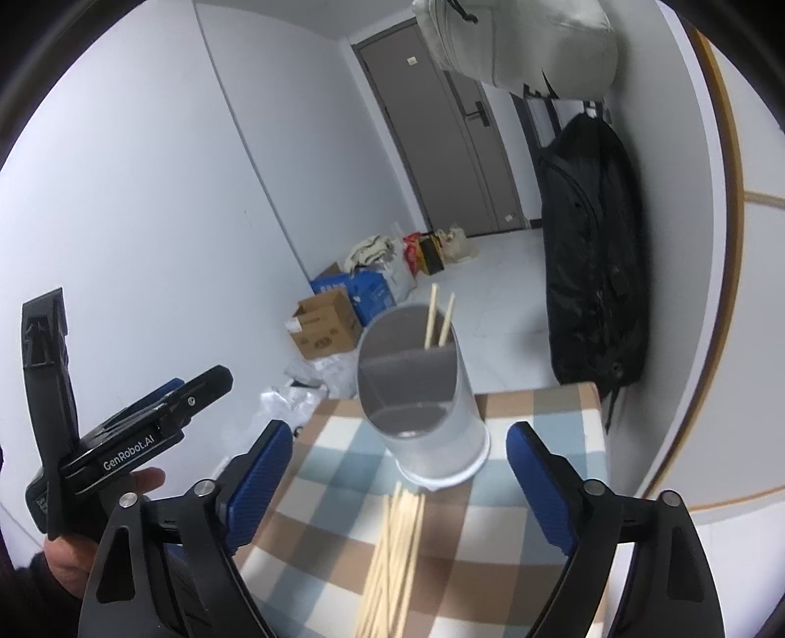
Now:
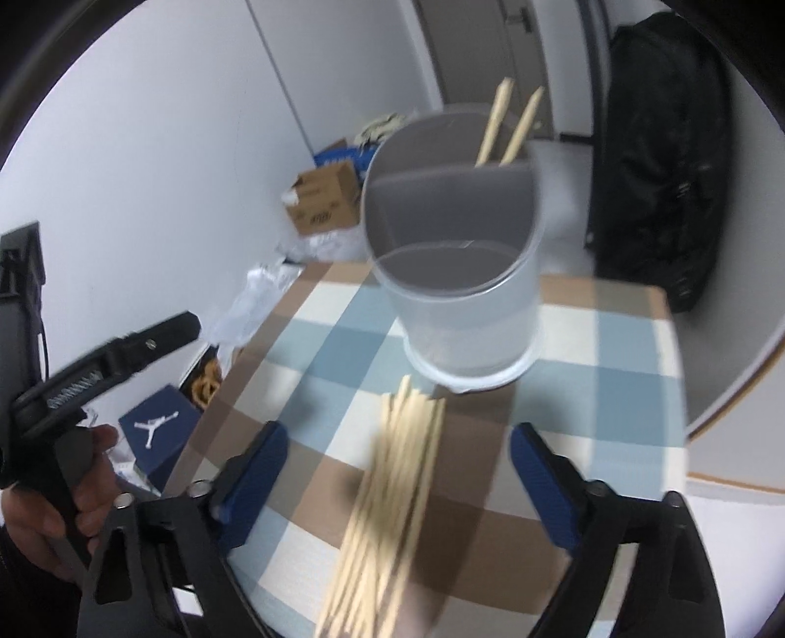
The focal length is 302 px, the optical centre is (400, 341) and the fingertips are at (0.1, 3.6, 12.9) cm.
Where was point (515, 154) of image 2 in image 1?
[445, 339]
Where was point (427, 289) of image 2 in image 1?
[401, 434]
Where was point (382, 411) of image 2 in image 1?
[384, 506]
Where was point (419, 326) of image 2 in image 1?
[401, 453]
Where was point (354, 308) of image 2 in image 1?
[359, 437]
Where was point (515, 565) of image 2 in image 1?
[481, 593]
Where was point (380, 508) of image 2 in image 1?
[387, 567]
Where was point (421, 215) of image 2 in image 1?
[395, 383]
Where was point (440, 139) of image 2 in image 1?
[402, 327]
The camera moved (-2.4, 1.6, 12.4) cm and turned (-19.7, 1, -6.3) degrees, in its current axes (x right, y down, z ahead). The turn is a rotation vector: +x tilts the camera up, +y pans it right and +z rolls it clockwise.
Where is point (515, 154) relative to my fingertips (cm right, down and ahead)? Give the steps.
In image 1: (445, 339)
Lens distortion: too large to triangulate
Depth ≈ 14.5 cm
Right of the camera ≈ 6.8 cm
Down from the camera ≈ -11.2 cm
Offset = (right, down, depth) - fingertips = (6.8, -11.2, 14.5) - (0.1, 3.6, 12.9) = (6.7, -14.8, 1.6) cm
Is that point where the fingertips would close? no
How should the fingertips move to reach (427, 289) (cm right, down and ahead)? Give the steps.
In image 1: (401, 434)
Lens distortion: small
Corrected for the turn = (401, 434) rotated by (19.7, -1, 6.3) degrees = (392, 327)
Disparity in y = 327 - 289 = 38 px
Pixels from centre = 327 - 341 = -14 px
Depth = (focal length × move down - pixels from centre × move ahead) / disparity = (302 × 1.6 - (-14) × 12.4) / 38 = (483.2 - (-173.6)) / 38 = 656.8 / 38 = 17.3 cm
Right of the camera = (x - centre x) × depth / focal length = (427 - 400) × 17.3 / 302 = 1.5 cm
Down from the camera = (y - centre y) × depth / focal length = (289 - 341) × 17.3 / 302 = -3.0 cm
Offset = (right, down, depth) - fingertips = (1.5, -3.0, 17.3) - (0.1, 3.6, 12.9) = (1.4, -6.6, 4.4) cm
Is that point where the fingertips would close? no
